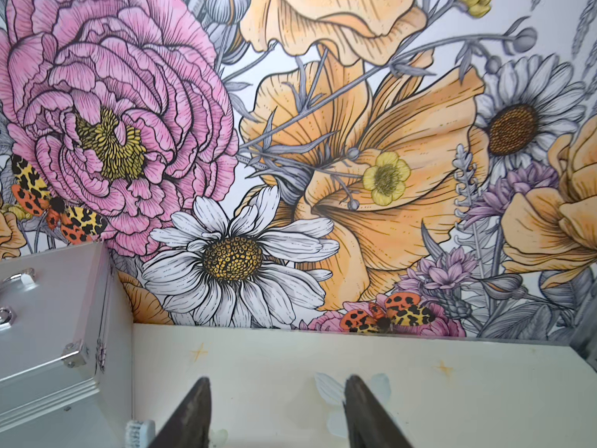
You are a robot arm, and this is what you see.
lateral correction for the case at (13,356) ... Left
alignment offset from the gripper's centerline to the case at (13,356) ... 24.2 centimetres left, 10.8 centimetres down
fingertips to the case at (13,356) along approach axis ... 10.2 centimetres
